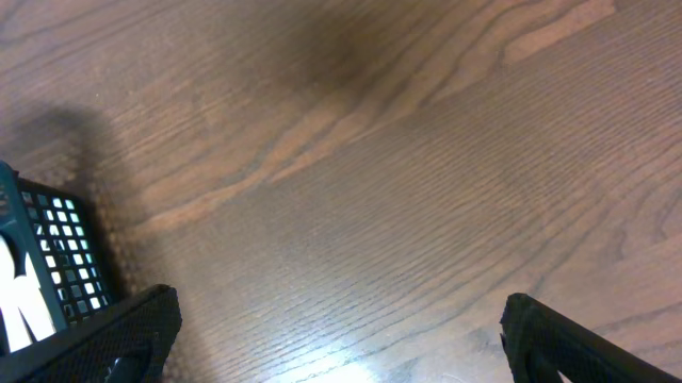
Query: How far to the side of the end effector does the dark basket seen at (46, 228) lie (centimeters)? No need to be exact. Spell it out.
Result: Twenty-one centimetres to the left.
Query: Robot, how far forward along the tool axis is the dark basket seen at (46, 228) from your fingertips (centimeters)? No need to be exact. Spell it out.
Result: Fourteen centimetres.
